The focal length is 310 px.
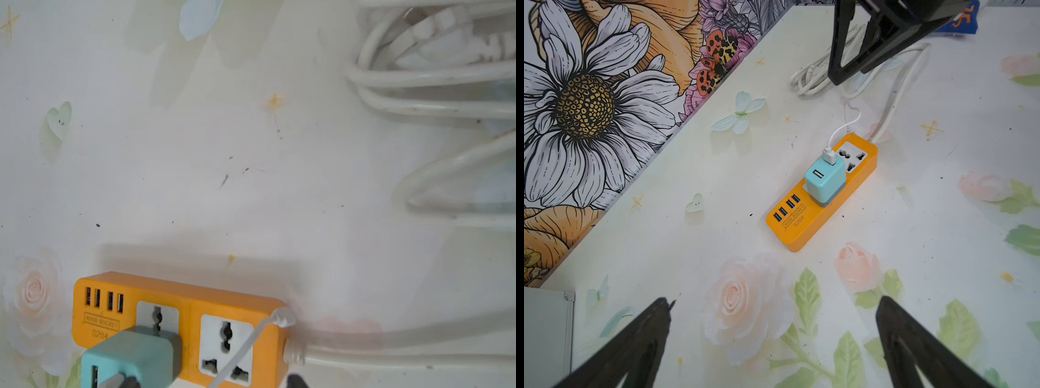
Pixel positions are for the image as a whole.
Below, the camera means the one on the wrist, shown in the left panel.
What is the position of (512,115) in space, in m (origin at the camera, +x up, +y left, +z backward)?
(0.033, -0.114, -0.162)

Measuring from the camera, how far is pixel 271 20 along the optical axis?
22.1cm

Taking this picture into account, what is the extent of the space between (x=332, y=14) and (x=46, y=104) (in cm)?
26.8

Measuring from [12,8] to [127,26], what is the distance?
0.170m

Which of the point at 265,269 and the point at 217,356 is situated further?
the point at 265,269

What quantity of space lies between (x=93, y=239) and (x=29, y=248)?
8.8cm

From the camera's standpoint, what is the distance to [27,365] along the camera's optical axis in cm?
26.5

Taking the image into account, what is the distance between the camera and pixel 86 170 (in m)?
0.261

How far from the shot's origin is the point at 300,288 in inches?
7.86

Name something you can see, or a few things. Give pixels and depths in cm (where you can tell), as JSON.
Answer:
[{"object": "orange power strip", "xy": [183, 301], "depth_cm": 18.8}, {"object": "thick coiled white cord", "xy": [493, 67]}, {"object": "teal plug adapter", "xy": [131, 360], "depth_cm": 14.8}]

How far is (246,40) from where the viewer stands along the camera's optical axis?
22.5 centimetres

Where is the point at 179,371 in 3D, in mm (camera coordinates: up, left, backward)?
(-104, 50, -182)

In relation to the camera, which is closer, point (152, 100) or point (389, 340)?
point (389, 340)

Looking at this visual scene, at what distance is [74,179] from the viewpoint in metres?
0.265

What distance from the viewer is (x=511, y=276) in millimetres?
172

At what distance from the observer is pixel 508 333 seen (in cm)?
17.0

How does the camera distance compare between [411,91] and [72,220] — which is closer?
[411,91]

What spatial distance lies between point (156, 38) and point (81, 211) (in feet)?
0.506
